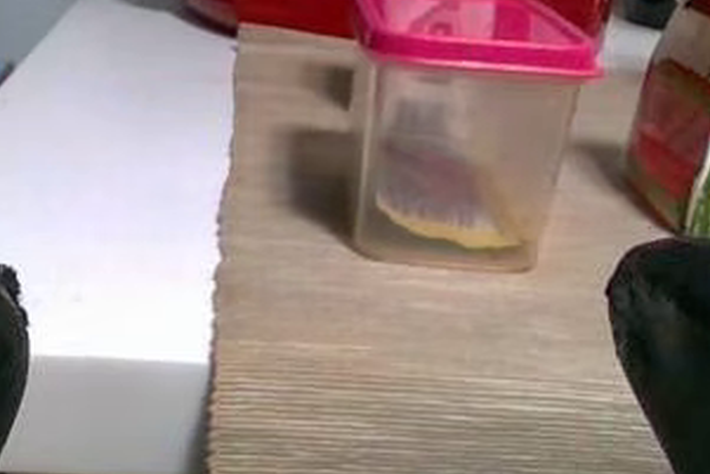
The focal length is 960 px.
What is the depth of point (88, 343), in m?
0.22
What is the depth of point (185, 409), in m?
0.22
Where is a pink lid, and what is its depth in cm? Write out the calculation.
Position in the image: (421, 24)
Opposite edges: (358, 19), (593, 40)
Size in the image = sqrt((593 - 358)^2 + (40 - 19)^2) = 236 px
Actual size ≈ 6.4 cm
Depth = focal length * actual size / size in the image = 960 * 6.4 / 236 = 26.0 cm
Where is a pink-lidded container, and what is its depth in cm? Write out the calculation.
Position in the image: (468, 81)
Opposite edges: (358, 122), (567, 134)
Size in the image = sqrt((567 - 358)^2 + (134 - 122)^2) = 209 px
Actual size ≈ 5.7 cm
Depth = focal length * actual size / size in the image = 960 * 5.7 / 209 = 26.2 cm
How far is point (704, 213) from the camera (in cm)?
30.0
